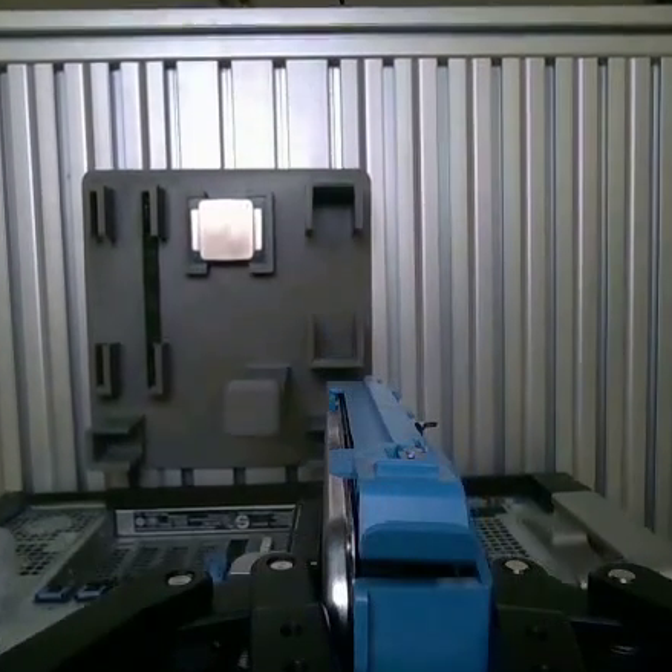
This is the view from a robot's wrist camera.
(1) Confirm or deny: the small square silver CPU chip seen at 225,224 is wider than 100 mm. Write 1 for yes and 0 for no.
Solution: 0
